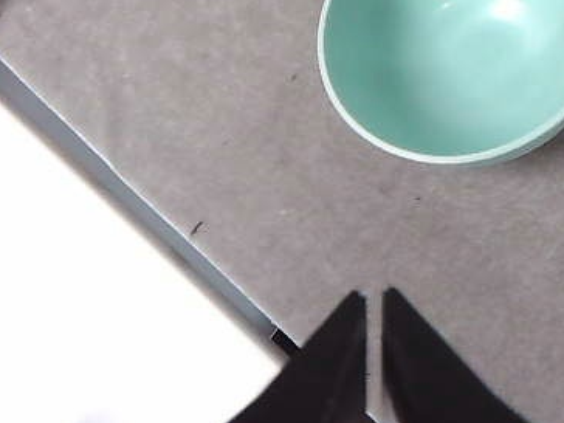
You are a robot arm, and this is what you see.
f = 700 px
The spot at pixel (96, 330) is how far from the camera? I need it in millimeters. Roughly 381 millimeters from the viewpoint.
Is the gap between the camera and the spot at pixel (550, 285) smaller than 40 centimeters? yes
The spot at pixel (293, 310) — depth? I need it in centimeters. 33.0 centimeters from the camera.
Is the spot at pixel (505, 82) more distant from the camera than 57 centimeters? no
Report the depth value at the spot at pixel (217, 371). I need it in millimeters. It's roughly 343 millimeters from the lens.
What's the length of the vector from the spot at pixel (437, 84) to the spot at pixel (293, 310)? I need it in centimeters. It comes to 12.5 centimeters.
